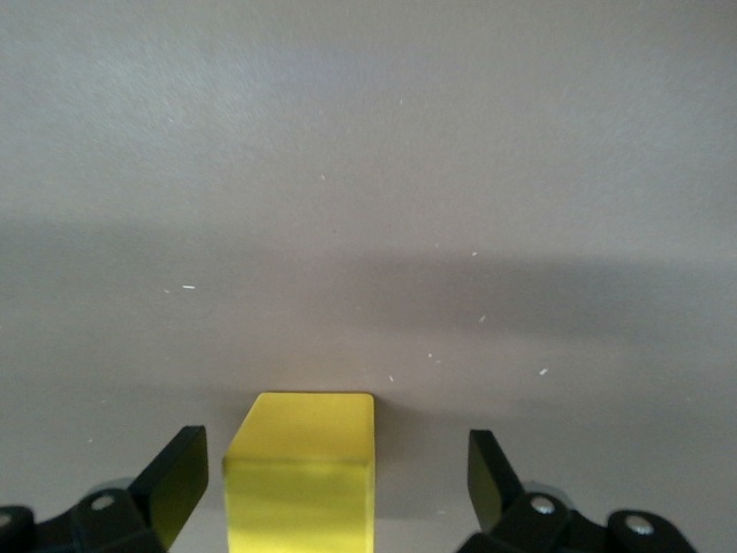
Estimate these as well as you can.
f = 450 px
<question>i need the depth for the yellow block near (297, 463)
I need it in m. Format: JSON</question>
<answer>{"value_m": 0.142}</answer>
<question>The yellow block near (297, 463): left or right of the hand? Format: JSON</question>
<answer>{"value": "left"}</answer>
